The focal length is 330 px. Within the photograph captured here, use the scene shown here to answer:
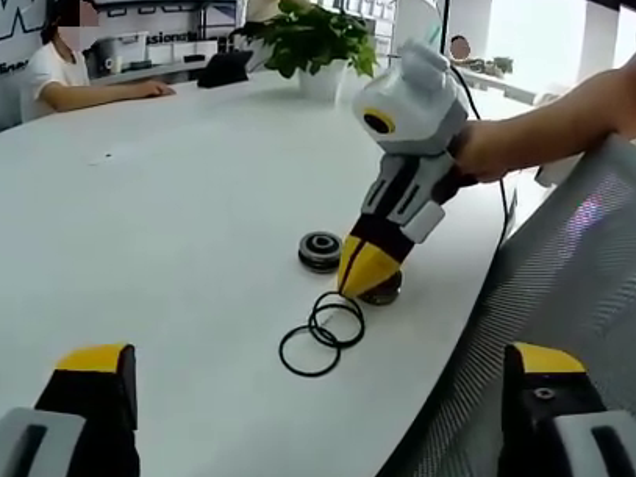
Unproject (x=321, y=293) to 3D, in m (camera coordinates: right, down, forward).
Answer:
(0.002, 0.048, 0.286)

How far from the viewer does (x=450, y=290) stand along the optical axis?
29.5 cm

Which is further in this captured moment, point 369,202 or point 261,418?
point 369,202

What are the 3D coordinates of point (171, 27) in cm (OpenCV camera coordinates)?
(-134.3, -181.8, 229.1)

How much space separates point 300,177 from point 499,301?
1.028ft

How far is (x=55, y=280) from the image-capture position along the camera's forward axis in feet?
0.83

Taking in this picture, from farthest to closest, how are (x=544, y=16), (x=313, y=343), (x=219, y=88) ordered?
(x=544, y=16), (x=219, y=88), (x=313, y=343)

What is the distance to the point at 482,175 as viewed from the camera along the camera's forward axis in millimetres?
276

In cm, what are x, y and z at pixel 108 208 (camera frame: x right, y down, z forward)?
(-26.9, -3.0, 36.4)

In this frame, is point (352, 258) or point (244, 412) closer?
point (244, 412)

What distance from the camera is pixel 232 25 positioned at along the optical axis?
2631mm

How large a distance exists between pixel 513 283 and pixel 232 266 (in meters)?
0.27

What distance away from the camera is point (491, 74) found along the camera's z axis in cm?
345.4

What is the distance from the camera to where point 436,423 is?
20.0 centimetres

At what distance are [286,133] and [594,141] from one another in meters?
0.54

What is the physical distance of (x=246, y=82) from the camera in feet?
3.72

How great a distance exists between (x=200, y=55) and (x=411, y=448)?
278.3cm

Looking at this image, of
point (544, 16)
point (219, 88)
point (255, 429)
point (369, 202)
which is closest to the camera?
point (255, 429)

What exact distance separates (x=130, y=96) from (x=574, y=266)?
3.805 feet

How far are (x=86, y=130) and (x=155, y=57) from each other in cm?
192.1

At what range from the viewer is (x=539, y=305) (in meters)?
0.22

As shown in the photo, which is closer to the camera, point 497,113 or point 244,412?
point 244,412

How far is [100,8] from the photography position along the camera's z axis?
5.240 ft
